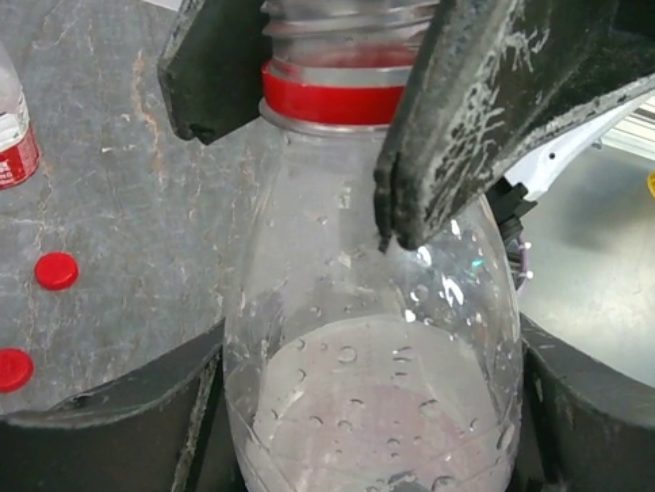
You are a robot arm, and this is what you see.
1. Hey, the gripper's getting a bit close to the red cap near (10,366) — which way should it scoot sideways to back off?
Right.
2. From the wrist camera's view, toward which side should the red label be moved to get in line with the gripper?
Right.
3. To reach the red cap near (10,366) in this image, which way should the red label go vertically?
Down.
